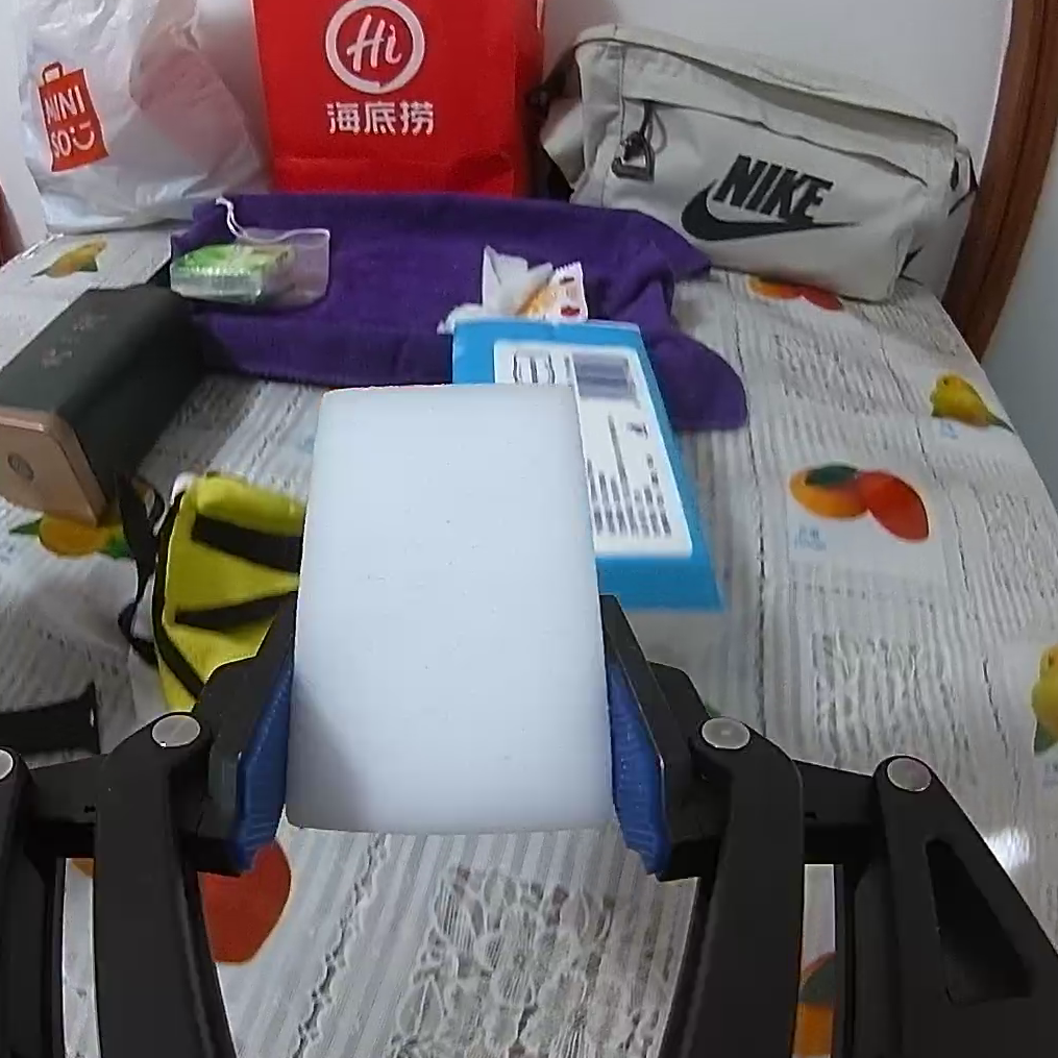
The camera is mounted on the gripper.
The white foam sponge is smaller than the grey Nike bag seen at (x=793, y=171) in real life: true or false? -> true
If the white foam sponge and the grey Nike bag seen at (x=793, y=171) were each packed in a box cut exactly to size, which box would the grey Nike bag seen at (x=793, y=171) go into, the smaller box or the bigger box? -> the bigger box
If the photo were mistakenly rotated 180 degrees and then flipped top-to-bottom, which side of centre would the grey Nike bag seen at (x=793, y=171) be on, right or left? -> left
